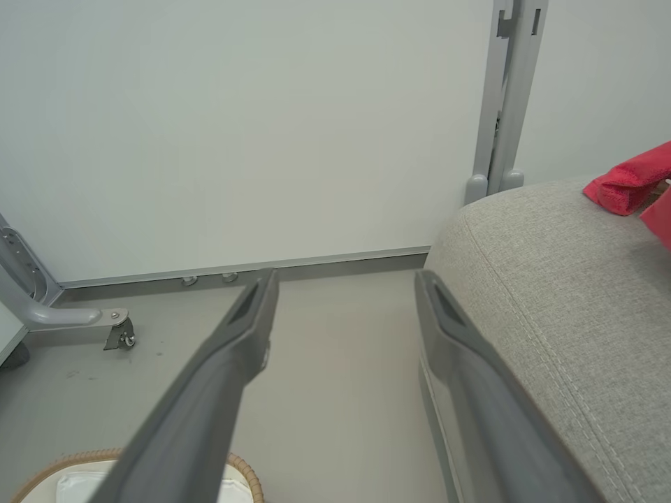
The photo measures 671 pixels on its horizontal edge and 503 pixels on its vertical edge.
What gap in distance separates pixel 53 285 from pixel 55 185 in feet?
0.89

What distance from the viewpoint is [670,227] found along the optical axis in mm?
208

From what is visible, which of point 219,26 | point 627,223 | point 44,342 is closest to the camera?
point 627,223

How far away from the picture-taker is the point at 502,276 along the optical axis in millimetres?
297

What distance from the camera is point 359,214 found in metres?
0.69

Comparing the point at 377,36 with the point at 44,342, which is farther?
the point at 44,342

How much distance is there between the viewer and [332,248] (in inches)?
29.00

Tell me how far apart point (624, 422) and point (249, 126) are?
0.59 m

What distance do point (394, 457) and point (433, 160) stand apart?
0.49m

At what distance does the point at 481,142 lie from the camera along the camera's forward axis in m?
0.61

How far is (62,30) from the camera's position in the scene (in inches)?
19.06

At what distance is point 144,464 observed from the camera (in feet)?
0.18

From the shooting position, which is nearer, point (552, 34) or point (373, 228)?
point (552, 34)

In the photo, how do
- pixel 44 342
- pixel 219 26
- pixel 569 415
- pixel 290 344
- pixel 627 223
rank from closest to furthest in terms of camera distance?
pixel 569 415, pixel 627 223, pixel 219 26, pixel 290 344, pixel 44 342

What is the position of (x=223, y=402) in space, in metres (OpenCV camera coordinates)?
(-0.023, 0.031, 0.071)

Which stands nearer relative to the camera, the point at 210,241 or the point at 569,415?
the point at 569,415

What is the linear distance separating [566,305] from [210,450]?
265mm

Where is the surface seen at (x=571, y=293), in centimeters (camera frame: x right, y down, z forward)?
(17.4, 3.1, 25.2)

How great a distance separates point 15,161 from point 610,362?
88.1 centimetres

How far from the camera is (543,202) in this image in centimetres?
34.5

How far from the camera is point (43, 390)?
0.64 m

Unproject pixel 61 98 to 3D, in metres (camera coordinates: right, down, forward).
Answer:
(-0.448, -0.250, 0.541)

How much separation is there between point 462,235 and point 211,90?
45.0 centimetres
